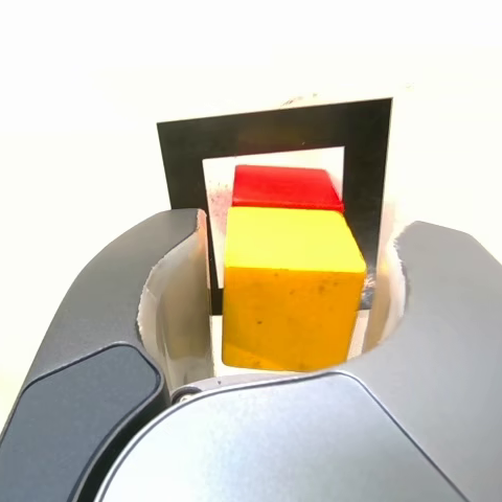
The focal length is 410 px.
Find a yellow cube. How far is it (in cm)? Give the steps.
Position in the image: (294, 264)
Edge pixels: (223, 286), (361, 292)
Size in the image = √((361 − 223)² + (292 − 286)²) = 138 px
Physical size ≈ 3.8 cm
Depth = focal length × physical size / size in the image = 410 × 3.8 / 138 = 11.3 cm
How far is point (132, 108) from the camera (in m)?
0.176
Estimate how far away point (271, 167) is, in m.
0.180
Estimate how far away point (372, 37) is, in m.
0.153
